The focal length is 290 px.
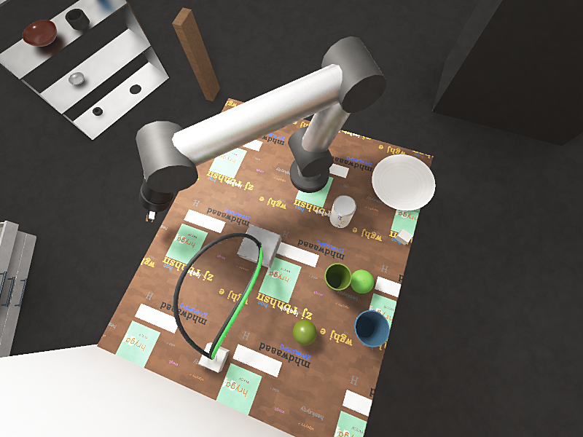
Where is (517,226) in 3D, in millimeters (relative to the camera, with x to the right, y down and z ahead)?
(1397, 52, 1779)

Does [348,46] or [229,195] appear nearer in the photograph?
[348,46]

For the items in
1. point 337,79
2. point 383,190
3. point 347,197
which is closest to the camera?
point 337,79

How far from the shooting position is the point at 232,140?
59.1 cm

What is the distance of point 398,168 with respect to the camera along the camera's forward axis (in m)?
0.984

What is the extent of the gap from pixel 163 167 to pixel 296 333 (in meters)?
0.534

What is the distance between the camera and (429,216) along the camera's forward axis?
1821mm

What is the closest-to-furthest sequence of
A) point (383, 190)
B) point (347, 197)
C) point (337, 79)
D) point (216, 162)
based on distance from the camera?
point (337, 79)
point (347, 197)
point (383, 190)
point (216, 162)

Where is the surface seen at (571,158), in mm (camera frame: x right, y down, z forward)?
(1860, -399, 1912)

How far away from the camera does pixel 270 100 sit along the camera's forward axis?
580mm

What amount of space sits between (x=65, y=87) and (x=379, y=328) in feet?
7.751

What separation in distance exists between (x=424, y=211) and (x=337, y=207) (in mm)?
1239

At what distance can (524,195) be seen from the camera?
184.2 centimetres

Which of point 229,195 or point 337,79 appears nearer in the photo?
point 337,79

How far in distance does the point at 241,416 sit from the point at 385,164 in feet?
2.828

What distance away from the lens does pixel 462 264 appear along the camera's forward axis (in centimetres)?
172.0

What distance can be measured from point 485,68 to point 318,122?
1.537 meters

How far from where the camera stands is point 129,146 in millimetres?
2075

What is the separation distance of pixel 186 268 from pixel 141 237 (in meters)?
1.427

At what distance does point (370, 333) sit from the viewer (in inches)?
32.36

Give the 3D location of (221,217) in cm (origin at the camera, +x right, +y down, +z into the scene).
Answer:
(-23.1, -0.4, 95.6)

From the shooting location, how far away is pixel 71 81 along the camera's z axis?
6.217 feet

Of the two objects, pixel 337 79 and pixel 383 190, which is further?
pixel 383 190
